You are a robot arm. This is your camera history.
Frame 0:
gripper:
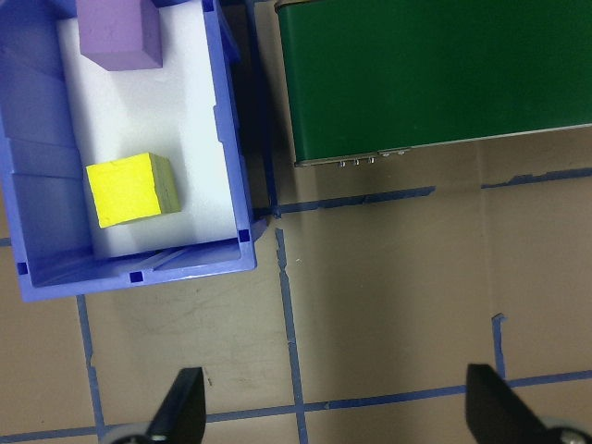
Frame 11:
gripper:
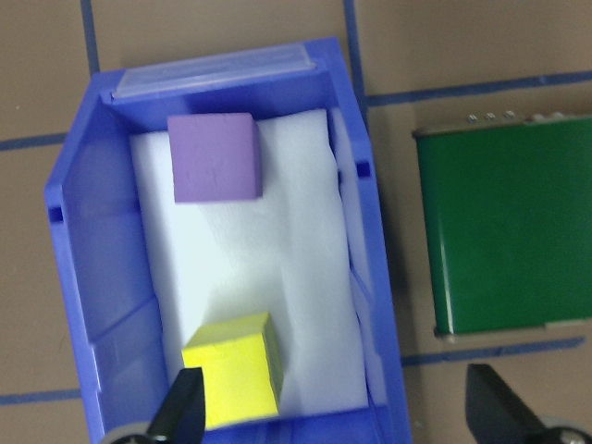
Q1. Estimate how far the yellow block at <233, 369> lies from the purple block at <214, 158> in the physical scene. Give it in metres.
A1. about 0.154 m

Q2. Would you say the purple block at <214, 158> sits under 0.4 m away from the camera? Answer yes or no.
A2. yes

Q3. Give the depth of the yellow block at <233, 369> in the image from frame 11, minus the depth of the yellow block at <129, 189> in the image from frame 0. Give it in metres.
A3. -0.089 m

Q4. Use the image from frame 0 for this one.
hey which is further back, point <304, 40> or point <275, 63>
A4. point <275, 63>

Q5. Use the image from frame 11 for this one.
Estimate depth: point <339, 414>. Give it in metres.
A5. about 0.378 m

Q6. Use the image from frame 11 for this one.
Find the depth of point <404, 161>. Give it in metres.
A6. about 0.390 m

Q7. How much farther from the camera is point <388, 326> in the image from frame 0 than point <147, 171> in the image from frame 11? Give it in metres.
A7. 0.134 m

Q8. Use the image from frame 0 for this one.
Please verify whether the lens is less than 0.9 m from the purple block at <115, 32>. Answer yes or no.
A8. yes

